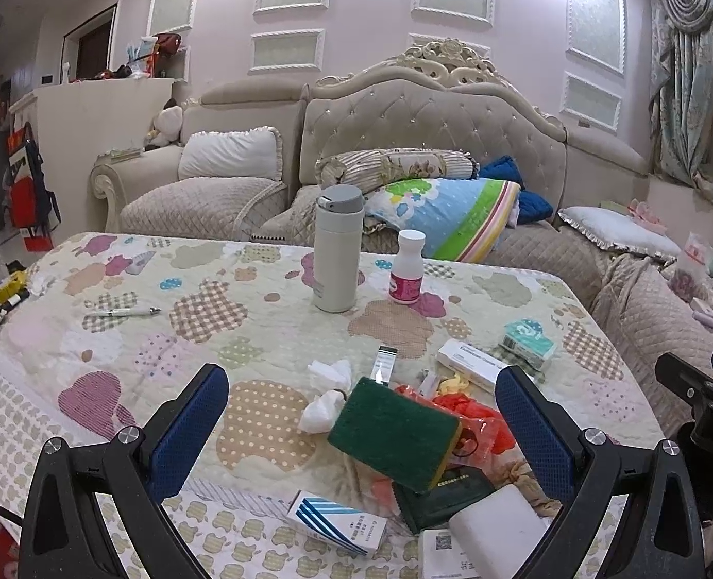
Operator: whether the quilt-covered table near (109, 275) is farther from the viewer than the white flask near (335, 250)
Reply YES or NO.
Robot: YES
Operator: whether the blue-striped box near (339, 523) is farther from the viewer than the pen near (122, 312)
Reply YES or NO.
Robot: NO
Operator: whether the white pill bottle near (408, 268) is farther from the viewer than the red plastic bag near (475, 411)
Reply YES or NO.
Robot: YES
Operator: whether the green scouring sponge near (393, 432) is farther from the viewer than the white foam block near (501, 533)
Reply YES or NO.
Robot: YES
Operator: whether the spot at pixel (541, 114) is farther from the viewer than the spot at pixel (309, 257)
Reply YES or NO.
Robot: YES
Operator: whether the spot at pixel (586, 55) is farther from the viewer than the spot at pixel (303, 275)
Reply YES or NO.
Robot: YES
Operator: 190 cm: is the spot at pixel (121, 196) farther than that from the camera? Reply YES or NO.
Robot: NO
